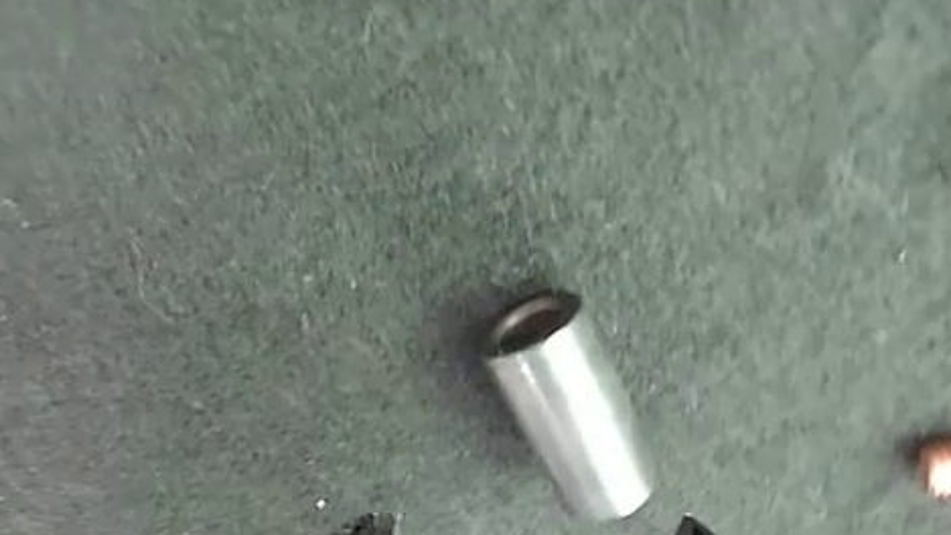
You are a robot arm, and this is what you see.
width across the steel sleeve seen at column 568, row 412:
1.8 cm
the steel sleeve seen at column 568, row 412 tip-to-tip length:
4.3 cm
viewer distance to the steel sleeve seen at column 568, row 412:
15.3 cm
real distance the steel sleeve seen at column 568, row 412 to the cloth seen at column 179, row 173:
7.4 cm
